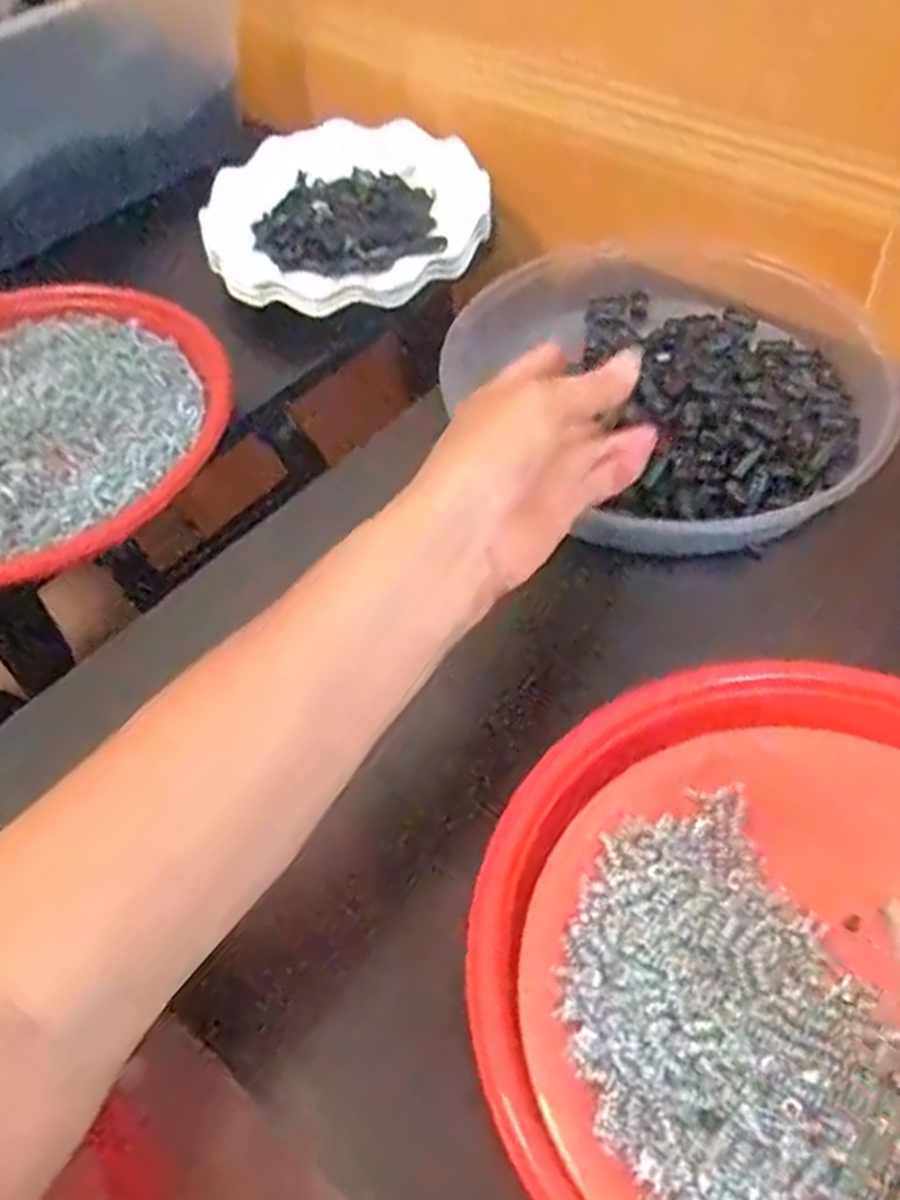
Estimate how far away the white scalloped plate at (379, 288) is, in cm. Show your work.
Edges: (200, 235), (492, 198)
Real span ≈ 19.6 cm
Span in the image = √((492 − 200)² + (235 − 198)²) = 294 px
Focal length ≈ 960 px
Distance from the camera = focal length × real span / span in the image = 960 × 19.6 / 294 = 64.0 cm
